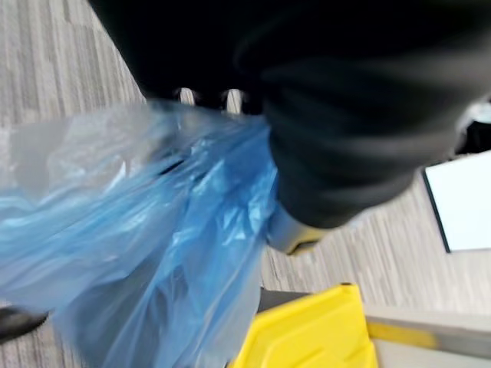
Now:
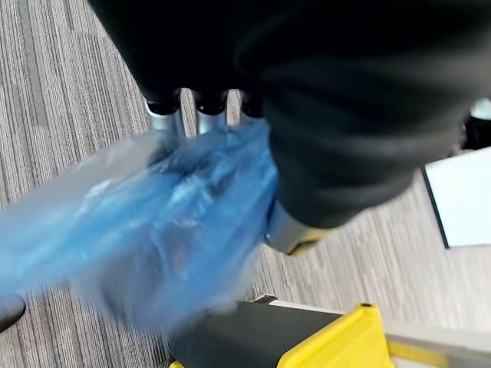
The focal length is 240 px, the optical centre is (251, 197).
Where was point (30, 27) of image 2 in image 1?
[27, 18]
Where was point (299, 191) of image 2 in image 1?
on the gripper
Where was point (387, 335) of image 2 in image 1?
[367, 317]
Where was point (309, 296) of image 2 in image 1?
[300, 289]
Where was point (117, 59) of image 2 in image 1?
[112, 51]
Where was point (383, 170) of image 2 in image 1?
on the gripper
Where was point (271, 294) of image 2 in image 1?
[261, 285]
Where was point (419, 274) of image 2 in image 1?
[418, 277]
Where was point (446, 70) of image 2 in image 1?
on the gripper
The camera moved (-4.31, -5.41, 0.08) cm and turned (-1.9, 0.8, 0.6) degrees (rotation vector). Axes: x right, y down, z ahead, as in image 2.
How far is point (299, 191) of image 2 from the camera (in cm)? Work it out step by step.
Same point in image 1: it moves with the camera, so can't triangulate
Depth ~ 8.6 cm
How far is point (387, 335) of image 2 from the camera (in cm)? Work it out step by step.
Same point in image 1: (367, 317)
Lens distortion: small
With the camera's turn undone = (367, 317) rotated by (1.9, -0.8, -0.6) degrees = (362, 305)
Shift in y = 305 - 335 = -30 px
Pixels from centre = 305 - 197 = 108 px
Depth = (focal length * move down - pixels from centre * move ahead) / shift = (240 * (-5.41) - 108 * 0.08) / (-30) = (-1298.4 - 8.64) / (-30) = -1307.04 / (-30) = 43.6 cm
